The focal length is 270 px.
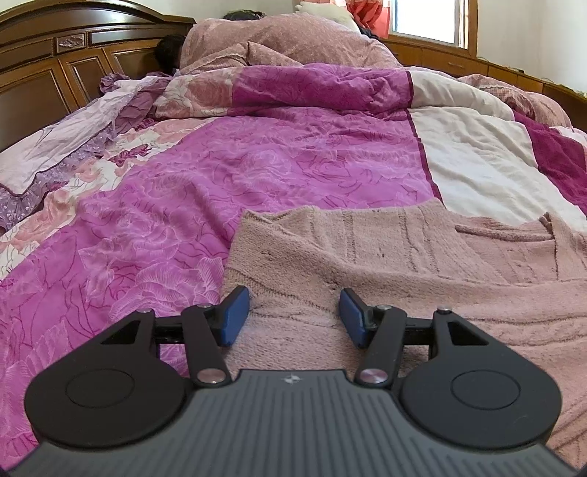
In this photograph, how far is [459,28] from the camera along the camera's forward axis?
5.821 ft

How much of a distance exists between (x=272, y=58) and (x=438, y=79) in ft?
1.565

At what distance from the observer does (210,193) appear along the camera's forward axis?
26.1cm

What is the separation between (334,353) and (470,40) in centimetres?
304.9

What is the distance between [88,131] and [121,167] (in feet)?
0.689

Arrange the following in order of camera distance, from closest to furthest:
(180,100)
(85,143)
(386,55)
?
1. (85,143)
2. (180,100)
3. (386,55)

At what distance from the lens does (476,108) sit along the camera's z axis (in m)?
0.478

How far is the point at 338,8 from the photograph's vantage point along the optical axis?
1.708 meters

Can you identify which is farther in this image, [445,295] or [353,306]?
[445,295]

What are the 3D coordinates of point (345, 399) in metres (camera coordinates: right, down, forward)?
(0.011, 0.037, 0.052)

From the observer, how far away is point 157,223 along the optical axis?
0.789 ft

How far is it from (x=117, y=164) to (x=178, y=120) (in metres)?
0.226

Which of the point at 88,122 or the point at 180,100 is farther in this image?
the point at 180,100

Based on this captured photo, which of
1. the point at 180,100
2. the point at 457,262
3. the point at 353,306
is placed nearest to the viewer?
the point at 353,306

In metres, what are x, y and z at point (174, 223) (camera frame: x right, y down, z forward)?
(-0.111, -0.006, 0.239)

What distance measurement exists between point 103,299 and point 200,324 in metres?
0.132

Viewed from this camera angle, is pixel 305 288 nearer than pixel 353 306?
No

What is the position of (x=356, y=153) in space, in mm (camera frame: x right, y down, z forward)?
(87, -107, 369)

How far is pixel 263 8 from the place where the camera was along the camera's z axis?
200.0 centimetres

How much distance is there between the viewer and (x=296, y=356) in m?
0.117

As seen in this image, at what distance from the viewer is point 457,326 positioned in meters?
0.080

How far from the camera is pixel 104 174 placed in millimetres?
344

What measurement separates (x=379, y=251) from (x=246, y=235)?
0.319 ft
